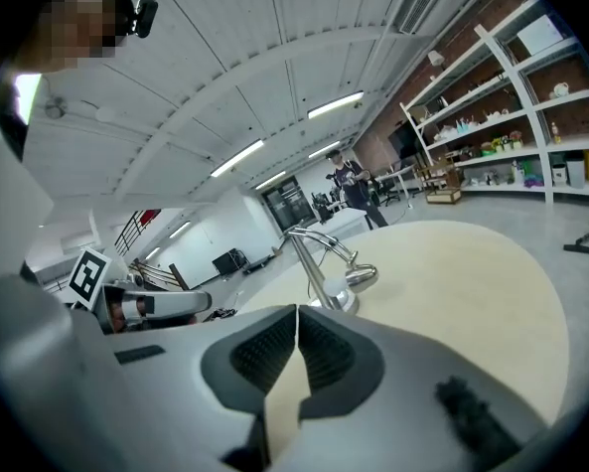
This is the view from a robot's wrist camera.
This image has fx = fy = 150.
Of the point at (x=169, y=166) and the point at (x=365, y=257), the one nearer the lens is the point at (x=365, y=257).
Of the point at (x=265, y=276) and the point at (x=256, y=255), the one nearer the lens is the point at (x=265, y=276).
Of the point at (x=433, y=181) and the point at (x=292, y=196), the one nearer the lens is the point at (x=433, y=181).
